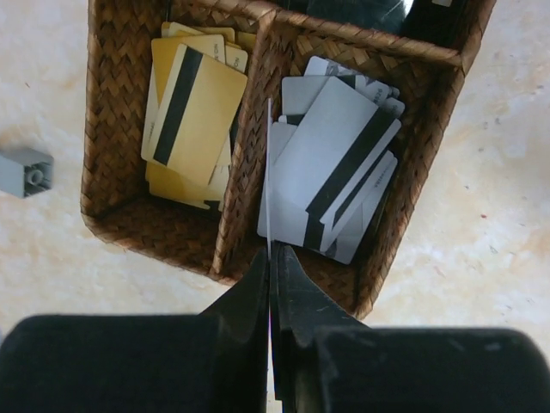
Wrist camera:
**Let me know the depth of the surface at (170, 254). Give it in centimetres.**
23.7 cm

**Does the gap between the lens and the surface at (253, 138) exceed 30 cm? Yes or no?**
No

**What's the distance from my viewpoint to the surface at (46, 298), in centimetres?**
39.3 cm

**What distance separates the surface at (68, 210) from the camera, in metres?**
0.345 m

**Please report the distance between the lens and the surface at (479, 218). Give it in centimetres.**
25.1 cm

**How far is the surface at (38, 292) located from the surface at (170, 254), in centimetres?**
25.1 cm

